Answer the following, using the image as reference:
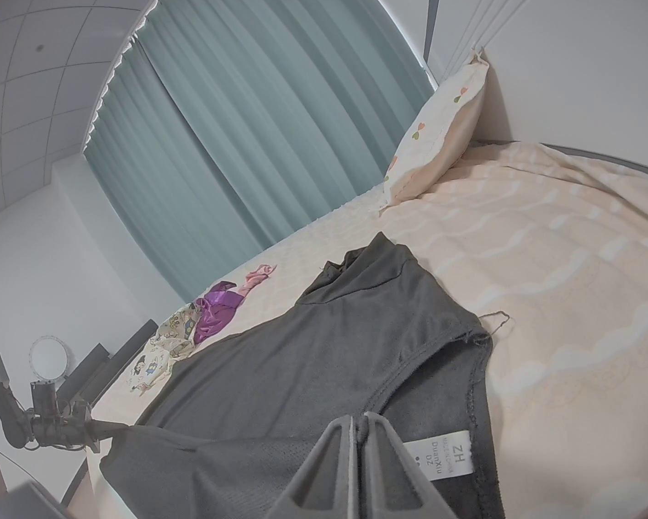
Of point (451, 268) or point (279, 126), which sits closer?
point (451, 268)

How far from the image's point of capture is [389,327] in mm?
185

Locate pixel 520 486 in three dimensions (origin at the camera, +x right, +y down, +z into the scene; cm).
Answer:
(7.8, 8.9, 4.7)

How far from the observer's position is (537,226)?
0.19 metres

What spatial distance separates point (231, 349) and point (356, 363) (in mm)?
264

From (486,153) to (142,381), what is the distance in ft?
3.56

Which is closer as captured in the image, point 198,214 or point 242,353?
point 242,353

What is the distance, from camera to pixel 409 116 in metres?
1.29

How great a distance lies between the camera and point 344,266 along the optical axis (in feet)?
1.15

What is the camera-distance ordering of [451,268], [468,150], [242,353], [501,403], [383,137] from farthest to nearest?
[383,137] > [468,150] > [242,353] > [451,268] > [501,403]

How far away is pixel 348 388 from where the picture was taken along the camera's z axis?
15.2 centimetres

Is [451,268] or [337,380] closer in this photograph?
[337,380]

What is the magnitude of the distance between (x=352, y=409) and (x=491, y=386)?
8.6 centimetres

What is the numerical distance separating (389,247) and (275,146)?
1.55 metres

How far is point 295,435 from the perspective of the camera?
0.443ft

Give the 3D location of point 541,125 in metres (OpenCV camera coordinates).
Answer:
(0.359, -0.249, 0.282)

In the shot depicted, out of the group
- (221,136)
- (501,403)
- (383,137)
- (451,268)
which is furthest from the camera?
(221,136)

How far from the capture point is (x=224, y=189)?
1.85 metres

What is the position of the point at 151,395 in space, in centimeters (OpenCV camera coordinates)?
(-43.7, 31.2, 45.8)

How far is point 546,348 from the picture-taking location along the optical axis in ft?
0.30

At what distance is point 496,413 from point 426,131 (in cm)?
56.0

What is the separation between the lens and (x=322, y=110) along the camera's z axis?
1400 millimetres

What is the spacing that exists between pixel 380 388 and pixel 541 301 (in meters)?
0.13
